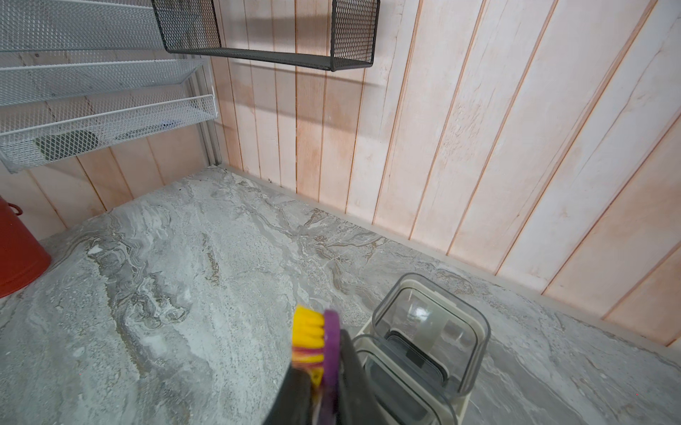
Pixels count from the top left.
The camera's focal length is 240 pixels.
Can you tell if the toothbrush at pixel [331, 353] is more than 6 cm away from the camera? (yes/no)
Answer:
yes
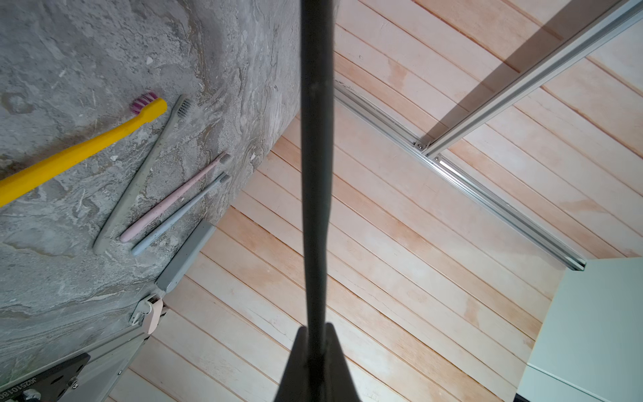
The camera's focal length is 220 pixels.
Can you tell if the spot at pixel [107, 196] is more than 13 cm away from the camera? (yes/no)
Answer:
yes
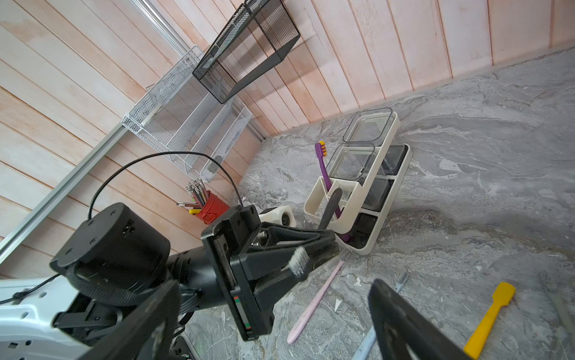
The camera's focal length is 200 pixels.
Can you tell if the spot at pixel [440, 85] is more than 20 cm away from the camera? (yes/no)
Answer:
yes
